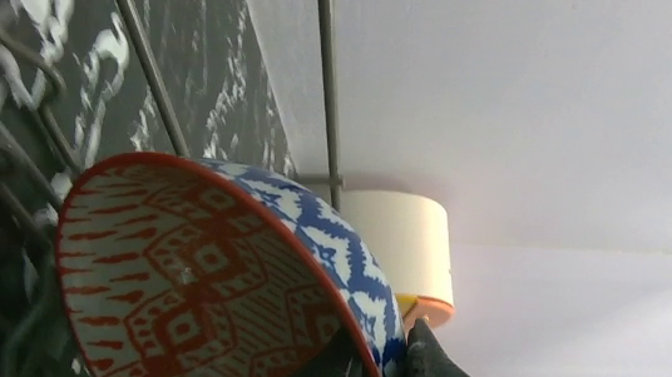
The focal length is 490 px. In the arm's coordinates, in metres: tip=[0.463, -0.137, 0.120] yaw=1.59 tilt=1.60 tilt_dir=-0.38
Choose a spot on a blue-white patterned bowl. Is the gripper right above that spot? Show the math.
Blue-white patterned bowl: at (207, 271)
Going straight down, the gripper lands at: (4, 315)
Gap right in the picture ≈ -0.009 m, after correcting for the viewing angle (in raw pixels, the point is right of the landing spot)
Gap up in the picture ≈ -0.018 m, after correcting for the viewing angle (in raw pixels, the point is above the landing spot)
Picture right, in the arm's axes = (cos(yaw), sin(yaw)) = (cos(1.59), sin(1.59)) = (-0.019, 1.000)
Picture up, in the arm's axes = (-sin(yaw), cos(yaw)) = (-1.000, -0.019)
Move = gap right × picture right + gap up × picture up = -0.009 × (-0.019, 1.000) + (-0.018) × (-1.000, -0.019) = (0.018, -0.009) m
New position = tip + move = (0.463, -0.137) + (0.018, -0.009) = (0.481, -0.146) m
Length of the move = √(0.018² + (-0.009)²) = 0.02012 m
Lined up (within 0.02 m)? 0.02012 ≥ 0.02, so no
